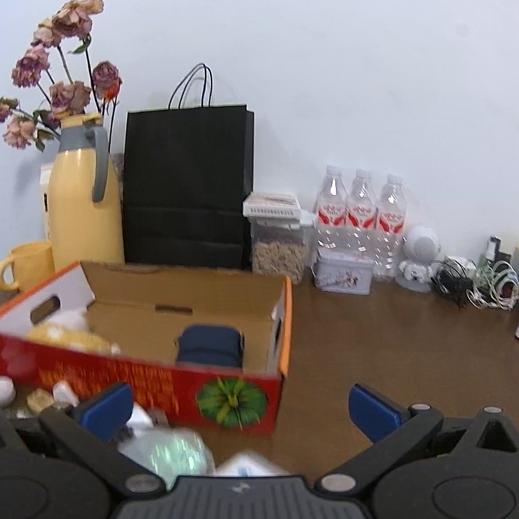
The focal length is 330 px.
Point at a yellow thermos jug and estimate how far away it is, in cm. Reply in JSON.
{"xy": [82, 207], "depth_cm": 49.6}
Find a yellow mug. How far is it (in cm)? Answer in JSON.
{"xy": [27, 263], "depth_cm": 52.3}
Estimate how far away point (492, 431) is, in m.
0.069
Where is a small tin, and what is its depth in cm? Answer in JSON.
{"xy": [344, 274], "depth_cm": 58.6}
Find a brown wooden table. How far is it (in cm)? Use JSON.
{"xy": [398, 342], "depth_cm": 43.9}
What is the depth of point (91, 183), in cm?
48.8
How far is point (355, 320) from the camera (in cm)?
50.0
